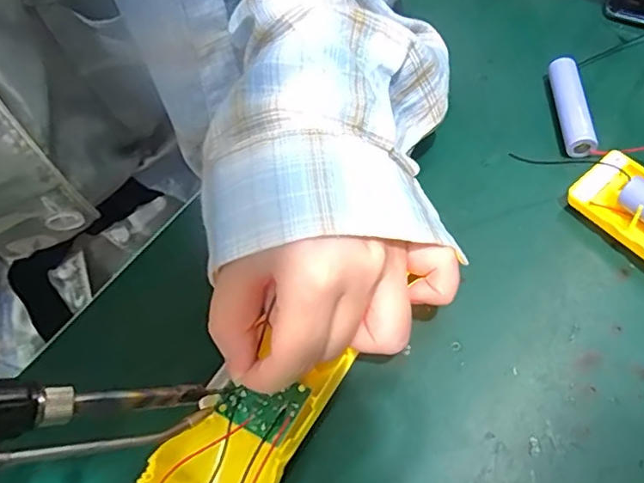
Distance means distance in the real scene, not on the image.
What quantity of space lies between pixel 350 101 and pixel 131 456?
0.609 feet

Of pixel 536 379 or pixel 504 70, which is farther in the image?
pixel 504 70

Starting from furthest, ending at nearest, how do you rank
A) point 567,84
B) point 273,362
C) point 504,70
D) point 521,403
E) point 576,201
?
point 504,70
point 567,84
point 576,201
point 521,403
point 273,362

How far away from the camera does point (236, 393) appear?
9.79 inches

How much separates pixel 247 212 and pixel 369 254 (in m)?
0.047

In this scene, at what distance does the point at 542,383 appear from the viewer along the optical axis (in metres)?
0.246

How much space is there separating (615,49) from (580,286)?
0.181 m

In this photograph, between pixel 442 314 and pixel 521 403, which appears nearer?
pixel 521 403

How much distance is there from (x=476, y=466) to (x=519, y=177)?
0.156m

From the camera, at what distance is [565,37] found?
346 millimetres

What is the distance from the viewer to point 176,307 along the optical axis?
16.32 inches

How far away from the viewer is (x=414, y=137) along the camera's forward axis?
0.915 ft

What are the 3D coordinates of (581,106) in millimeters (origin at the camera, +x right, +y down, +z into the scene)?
(152, -80, 296)

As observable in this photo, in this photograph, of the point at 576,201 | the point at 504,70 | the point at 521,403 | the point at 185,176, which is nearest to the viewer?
the point at 521,403

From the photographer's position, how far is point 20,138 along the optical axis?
260 mm

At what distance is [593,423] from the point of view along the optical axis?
23.3 cm

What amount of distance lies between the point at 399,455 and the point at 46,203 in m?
0.196

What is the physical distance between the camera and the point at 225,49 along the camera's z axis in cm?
29.1

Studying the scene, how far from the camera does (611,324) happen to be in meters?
0.251

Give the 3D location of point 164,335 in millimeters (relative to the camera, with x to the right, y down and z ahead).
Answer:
(-102, 63, 412)

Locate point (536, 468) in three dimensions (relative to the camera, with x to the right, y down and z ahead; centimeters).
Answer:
(9.3, 9.9, 23.1)

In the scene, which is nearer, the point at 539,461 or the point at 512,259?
the point at 539,461
